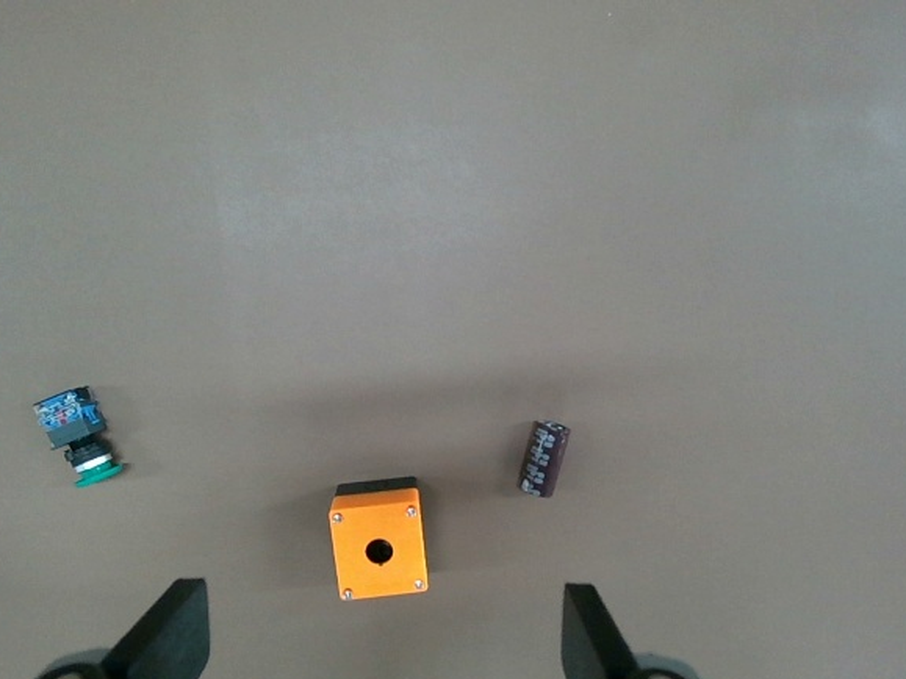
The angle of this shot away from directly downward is 8 degrees.
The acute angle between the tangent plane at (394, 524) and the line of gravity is 88 degrees.
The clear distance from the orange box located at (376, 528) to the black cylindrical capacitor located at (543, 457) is 0.09 m.
